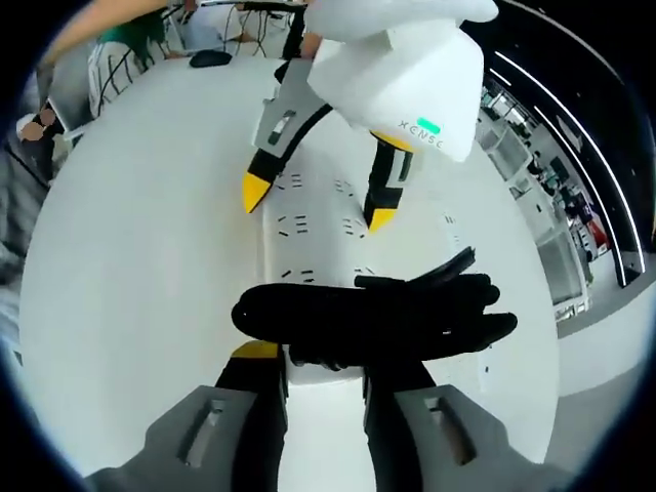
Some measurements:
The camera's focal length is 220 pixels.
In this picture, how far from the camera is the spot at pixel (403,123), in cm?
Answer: 5.9
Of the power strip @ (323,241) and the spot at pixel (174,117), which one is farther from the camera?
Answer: spot at pixel (174,117)
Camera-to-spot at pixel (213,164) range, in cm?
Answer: 20.0
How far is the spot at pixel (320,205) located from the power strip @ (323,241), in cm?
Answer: 3.4
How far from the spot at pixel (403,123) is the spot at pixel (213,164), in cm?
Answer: 20.9
